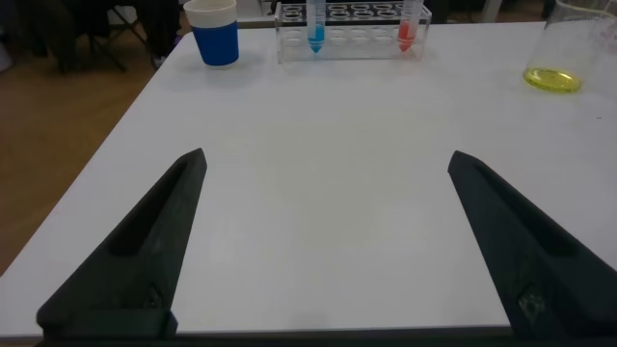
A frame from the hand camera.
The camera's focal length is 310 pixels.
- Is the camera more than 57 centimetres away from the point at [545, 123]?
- no
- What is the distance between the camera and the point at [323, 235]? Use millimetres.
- Roughly 267 millimetres.
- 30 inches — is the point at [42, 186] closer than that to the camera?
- no
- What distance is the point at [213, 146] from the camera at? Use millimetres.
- 359 millimetres or so.
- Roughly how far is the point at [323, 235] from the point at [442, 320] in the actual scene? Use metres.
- I'd say 0.106 metres.
